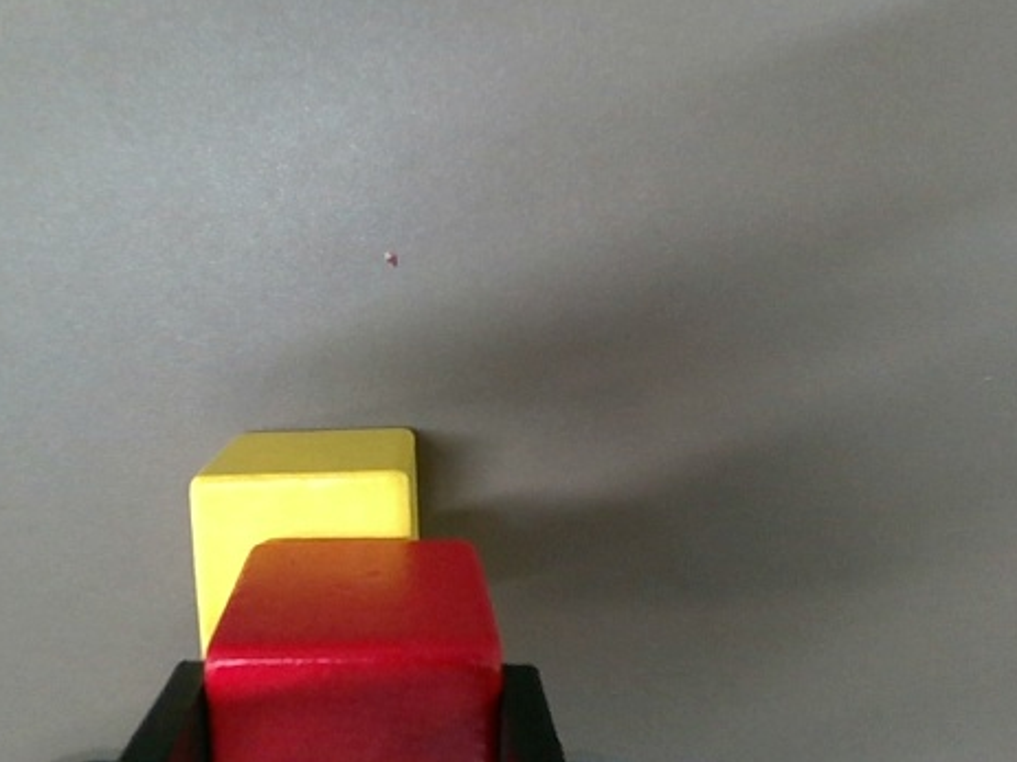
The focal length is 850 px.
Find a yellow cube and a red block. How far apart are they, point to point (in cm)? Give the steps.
Yellow cube: at (326, 482), depth: about 18.9 cm
Red block: at (354, 646), depth: about 14.3 cm
Difference in the image plane: about 2.4 cm
Depth difference = 18.9 - 14.3 = 4.6 cm
Straight-line distance = sqrt(difference in the image plane^2 + depth difference^2) = sqrt(2.4^2 + 4.6^2) = 5.2 cm
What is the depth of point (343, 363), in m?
0.23
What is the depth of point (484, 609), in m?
0.16
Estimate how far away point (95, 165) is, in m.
0.23
